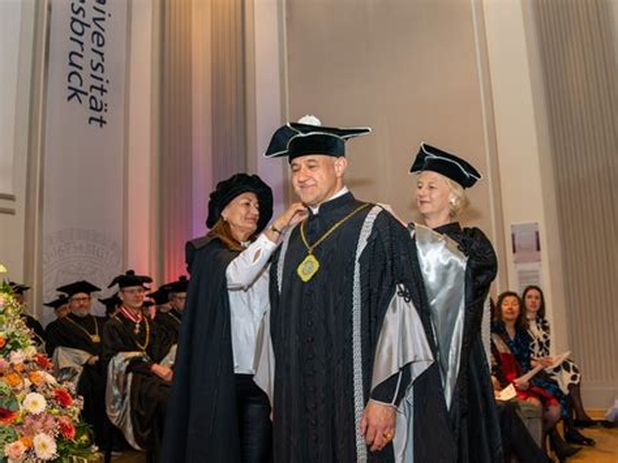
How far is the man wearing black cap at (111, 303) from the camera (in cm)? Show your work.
Edge pixels: (101, 298), (109, 317)
True size: about 24.4 cm
Size in the image = sqrt((109 - 101)^2 + (317 - 298)^2) = 21 px
Focal length: about 620 px
Distance from the camera = focal length * true size / size in the image = 620 * 24.4 / 21 = 720.4 cm
